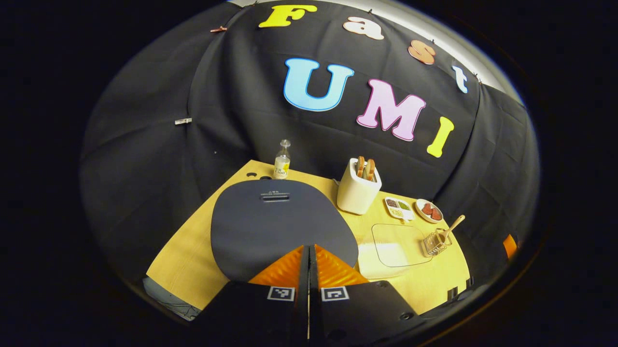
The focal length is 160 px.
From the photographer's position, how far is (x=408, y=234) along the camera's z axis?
43.8cm

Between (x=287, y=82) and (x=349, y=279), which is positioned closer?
(x=349, y=279)

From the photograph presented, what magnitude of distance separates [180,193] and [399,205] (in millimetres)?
1209

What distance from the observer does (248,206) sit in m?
0.231

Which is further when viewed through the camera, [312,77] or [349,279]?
[312,77]

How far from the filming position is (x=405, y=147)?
725 mm

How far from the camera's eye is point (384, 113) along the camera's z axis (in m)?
0.648

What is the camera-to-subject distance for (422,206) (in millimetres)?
694

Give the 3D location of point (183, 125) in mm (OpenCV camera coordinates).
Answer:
(-680, -318, 589)

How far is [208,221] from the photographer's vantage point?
0.366 m

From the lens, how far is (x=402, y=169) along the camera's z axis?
788 millimetres

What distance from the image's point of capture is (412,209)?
2.154ft

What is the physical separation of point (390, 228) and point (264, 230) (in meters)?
0.459

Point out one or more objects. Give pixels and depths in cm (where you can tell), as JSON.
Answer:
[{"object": "divided dish", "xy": [398, 207], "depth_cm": 63.5}, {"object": "small bottle", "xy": [282, 161], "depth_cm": 62.5}, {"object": "wire chopstick holder", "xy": [435, 243]}, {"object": "light wooden table", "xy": [189, 260]}, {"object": "clear rice container", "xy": [398, 243]}, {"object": "plate", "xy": [428, 210], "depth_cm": 62.2}]

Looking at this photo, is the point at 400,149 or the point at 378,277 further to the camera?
the point at 400,149

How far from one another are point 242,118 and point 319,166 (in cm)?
49.2

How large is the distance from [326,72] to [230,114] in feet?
1.760

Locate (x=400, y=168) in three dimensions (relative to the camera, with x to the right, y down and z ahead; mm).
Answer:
(534, -52, 788)
